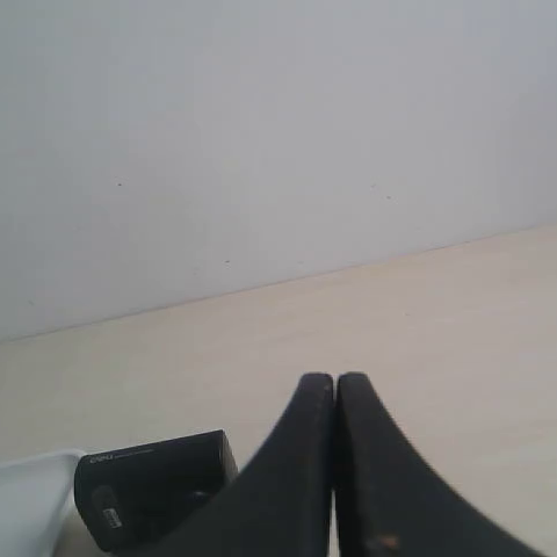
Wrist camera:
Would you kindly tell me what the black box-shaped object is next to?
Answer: The black box-shaped object is next to a white object at the left edge.
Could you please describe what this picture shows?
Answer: The picture shows dark gripper fingers over a light-coloured surface, with a black box-shaped object and part of a white object at the lower left, and a plain pale wall behind.
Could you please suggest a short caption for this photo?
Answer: Gripper above a pale tabletop
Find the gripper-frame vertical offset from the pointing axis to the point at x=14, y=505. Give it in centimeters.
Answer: Down 26.2 centimetres.
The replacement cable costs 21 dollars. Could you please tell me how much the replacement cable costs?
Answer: The replacement cable costs 21 dollars.
